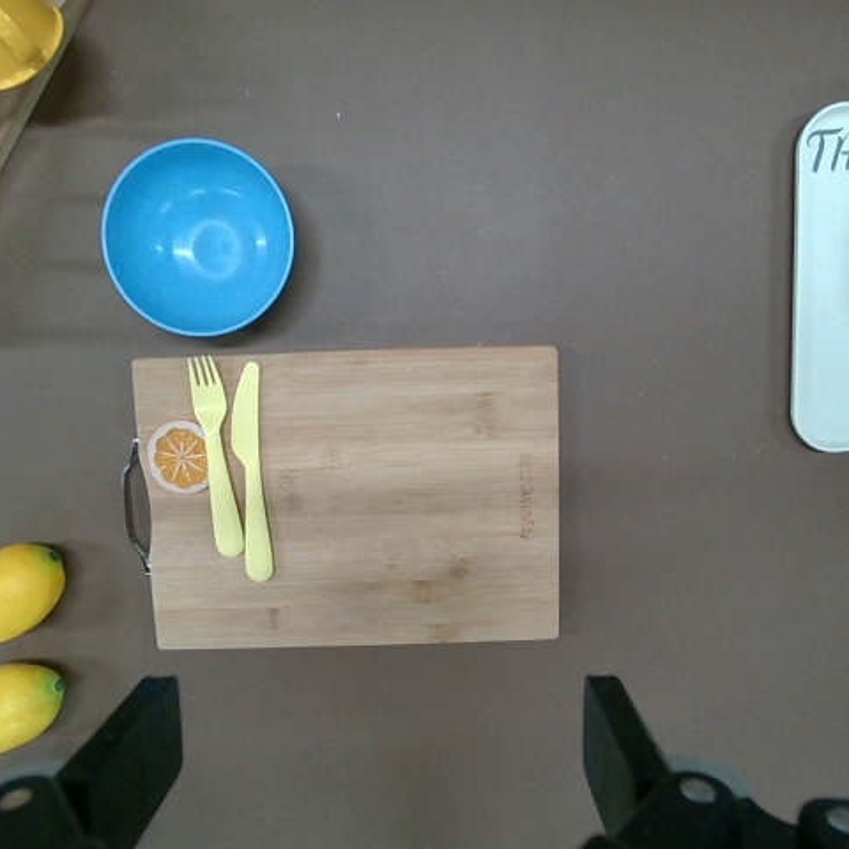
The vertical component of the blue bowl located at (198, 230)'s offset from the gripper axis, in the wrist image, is 18.3 centimeters up.
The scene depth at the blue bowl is 51.6 centimeters.
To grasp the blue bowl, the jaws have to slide left.
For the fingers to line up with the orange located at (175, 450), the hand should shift 18.6 centimeters to the left.
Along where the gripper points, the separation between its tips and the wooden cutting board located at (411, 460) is 37.8 centimeters.
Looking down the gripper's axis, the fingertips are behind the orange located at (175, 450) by 37.3 centimeters.
